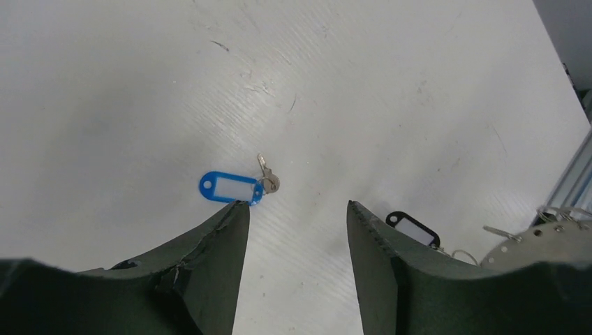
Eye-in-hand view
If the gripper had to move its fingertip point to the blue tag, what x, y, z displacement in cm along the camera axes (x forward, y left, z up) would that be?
[8.4, 5.6, 0.5]
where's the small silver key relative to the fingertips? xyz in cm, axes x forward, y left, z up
[9.8, 2.3, 0.9]
